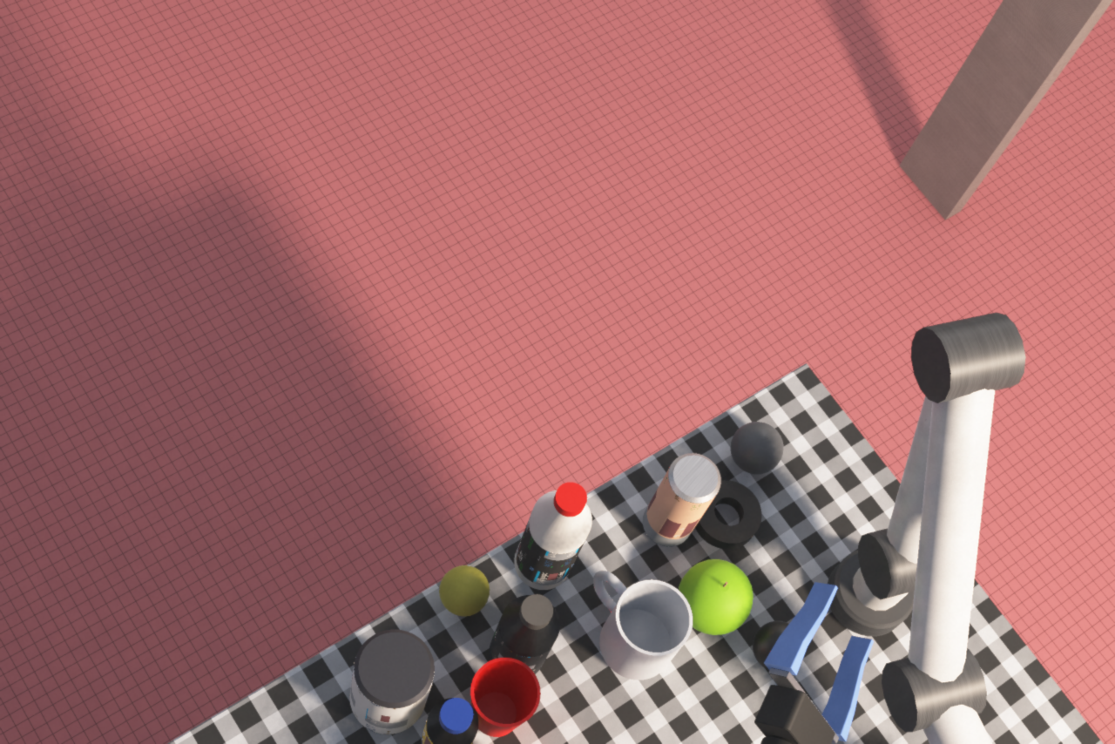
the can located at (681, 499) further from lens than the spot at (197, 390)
no
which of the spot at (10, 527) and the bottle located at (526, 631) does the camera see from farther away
The spot at (10, 527) is further away.
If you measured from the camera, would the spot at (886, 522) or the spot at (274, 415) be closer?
The spot at (886, 522) is nearer.
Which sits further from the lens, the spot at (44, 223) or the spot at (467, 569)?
The farther one is the spot at (44, 223).
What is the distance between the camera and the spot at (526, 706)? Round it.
Somewhere near 1.5 m.
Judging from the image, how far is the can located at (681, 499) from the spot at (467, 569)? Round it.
Straight line: 0.2 m.
